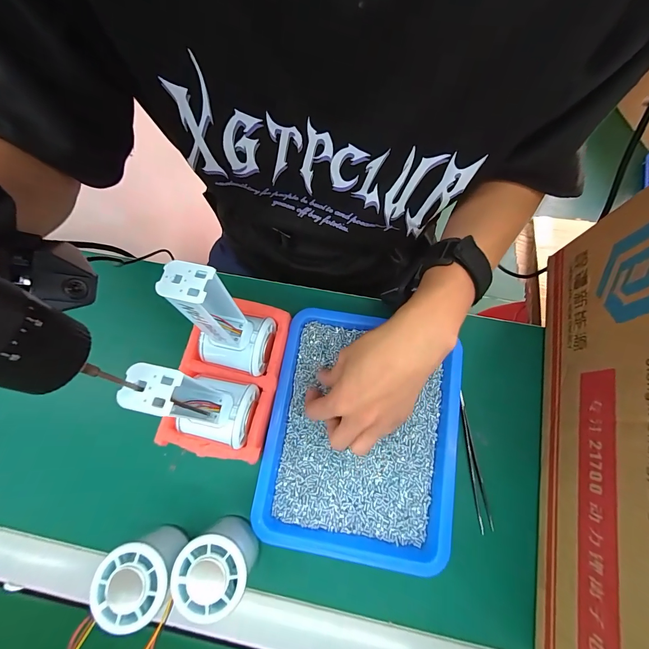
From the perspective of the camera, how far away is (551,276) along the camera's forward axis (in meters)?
0.350

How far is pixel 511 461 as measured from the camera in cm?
33.7

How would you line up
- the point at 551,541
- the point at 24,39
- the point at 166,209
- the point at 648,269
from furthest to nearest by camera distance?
the point at 166,209 > the point at 551,541 > the point at 648,269 > the point at 24,39

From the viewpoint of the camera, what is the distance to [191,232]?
76.0cm

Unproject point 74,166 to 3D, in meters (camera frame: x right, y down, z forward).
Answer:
(-0.187, -0.118, 0.240)

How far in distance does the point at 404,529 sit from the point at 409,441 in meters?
0.078

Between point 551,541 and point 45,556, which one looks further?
point 45,556

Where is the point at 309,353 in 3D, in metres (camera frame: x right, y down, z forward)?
(-0.015, 0.030, 0.332)

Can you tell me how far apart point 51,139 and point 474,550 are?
0.511 meters

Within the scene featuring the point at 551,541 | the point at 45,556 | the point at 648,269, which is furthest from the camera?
the point at 45,556

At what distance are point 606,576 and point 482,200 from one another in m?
0.296

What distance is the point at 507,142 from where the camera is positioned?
24.0 cm

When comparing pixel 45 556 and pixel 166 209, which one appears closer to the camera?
pixel 45 556

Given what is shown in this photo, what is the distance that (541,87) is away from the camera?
20.3 cm

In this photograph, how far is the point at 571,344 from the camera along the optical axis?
0.297 metres

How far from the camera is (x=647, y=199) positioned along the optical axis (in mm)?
245

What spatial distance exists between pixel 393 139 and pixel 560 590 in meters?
0.382

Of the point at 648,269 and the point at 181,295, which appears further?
the point at 648,269

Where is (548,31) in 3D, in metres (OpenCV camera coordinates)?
(0.122, -0.160, 0.175)

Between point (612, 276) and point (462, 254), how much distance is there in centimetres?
12.7

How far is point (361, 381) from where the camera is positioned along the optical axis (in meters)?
0.249

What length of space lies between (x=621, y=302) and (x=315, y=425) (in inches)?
10.85

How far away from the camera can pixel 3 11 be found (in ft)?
0.567
